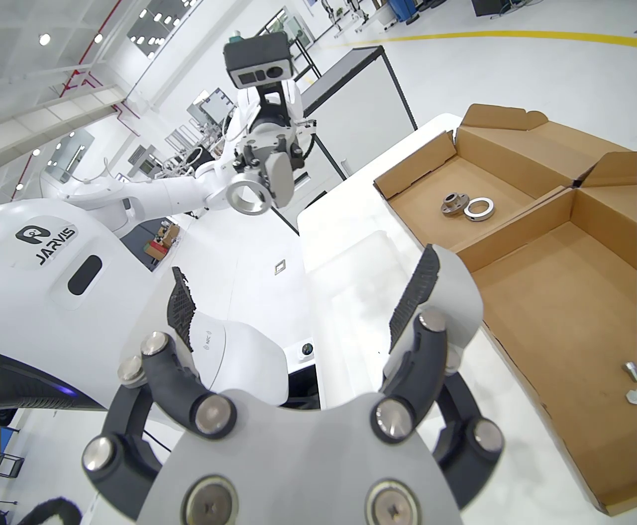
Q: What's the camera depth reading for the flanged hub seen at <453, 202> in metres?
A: Approx. 0.5 meters.
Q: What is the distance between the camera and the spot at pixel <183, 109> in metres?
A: Approx. 5.5 meters.
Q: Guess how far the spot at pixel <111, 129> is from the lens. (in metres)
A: Approx. 5.4 meters.
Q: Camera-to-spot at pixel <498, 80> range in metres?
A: Approx. 1.8 meters.
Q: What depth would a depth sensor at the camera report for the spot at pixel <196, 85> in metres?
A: Approx. 5.3 meters.
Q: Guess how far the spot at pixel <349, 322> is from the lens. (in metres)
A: Approx. 0.5 meters.
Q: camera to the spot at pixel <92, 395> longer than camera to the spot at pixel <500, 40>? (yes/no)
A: No.
